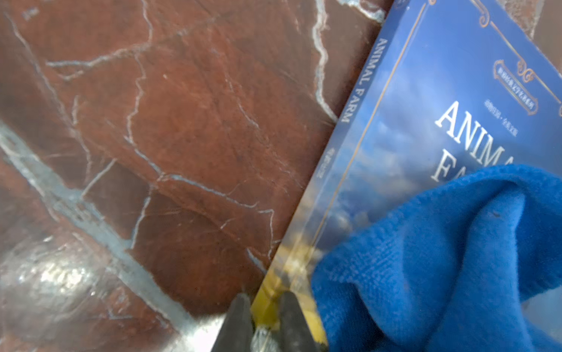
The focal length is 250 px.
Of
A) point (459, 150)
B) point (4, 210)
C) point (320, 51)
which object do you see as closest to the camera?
point (4, 210)

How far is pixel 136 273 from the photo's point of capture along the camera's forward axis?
0.277 ft

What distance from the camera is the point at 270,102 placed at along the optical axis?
9.3 centimetres

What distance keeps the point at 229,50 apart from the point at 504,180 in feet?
0.433

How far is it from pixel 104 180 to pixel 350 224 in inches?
3.54

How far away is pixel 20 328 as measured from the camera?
0.242ft

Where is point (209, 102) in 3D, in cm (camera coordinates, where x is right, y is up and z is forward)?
(-2.5, 2.4, 8.5)

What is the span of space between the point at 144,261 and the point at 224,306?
0.035 meters

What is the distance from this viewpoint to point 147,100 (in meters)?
0.077

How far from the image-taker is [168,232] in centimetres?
8.6

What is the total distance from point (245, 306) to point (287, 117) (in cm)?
6.5

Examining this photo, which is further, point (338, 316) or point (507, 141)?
point (507, 141)

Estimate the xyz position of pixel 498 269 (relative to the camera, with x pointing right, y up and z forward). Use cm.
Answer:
(8.5, -3.4, 10.6)

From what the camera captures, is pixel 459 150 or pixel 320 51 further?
pixel 459 150

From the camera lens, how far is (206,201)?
0.090 m

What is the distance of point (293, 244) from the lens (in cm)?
9.8

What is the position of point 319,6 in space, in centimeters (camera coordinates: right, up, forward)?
(1.5, 6.1, 9.4)

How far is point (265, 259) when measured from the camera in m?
0.103

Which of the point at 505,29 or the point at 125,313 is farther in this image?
the point at 505,29

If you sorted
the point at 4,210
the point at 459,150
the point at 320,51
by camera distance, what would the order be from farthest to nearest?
the point at 459,150
the point at 320,51
the point at 4,210

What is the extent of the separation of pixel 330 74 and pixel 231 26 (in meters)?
0.042

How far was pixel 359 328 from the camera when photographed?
107 mm
